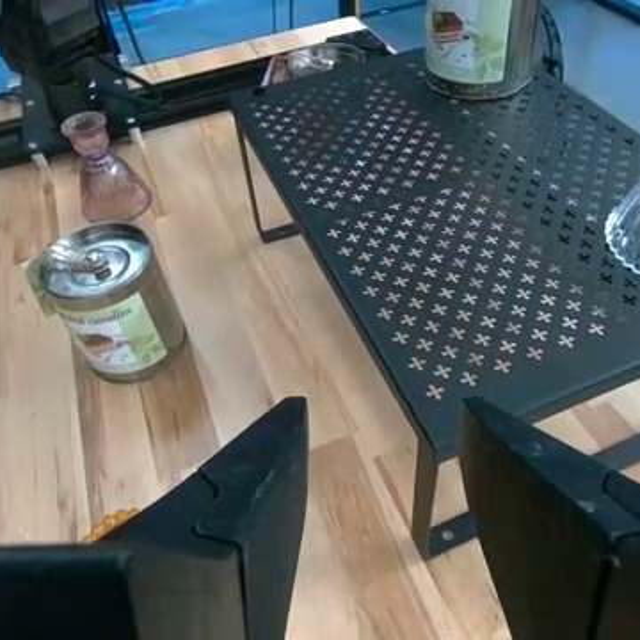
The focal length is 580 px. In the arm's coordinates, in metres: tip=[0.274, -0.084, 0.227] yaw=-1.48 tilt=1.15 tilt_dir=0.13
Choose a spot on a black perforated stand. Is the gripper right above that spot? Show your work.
Black perforated stand: pixel (452, 196)
Spot straight below the gripper: below the image
Error right in the image ≈ 0.044 m
Error up in the image ≈ 0.211 m
Image right, in the arm's axes = (cos(yaw), sin(yaw)) = (cos(-1.48), sin(-1.48)) = (0.091, -0.996)
Image up, in the arm's axes = (-sin(yaw), cos(yaw)) = (0.996, 0.091)
Move = error right · image right + error up · image up = 0.044 · (0.091, -0.996) + 0.211 · (0.996, 0.091) = (0.214, -0.025) m
New position = tip + move = (0.274, -0.084) + (0.214, -0.025) = (0.488, -0.109) m
Distance to move = √(0.214² + (-0.025)²) = 0.215 m
Lined up (within 0.02 m)? 0.215 ≥ 0.02, so no
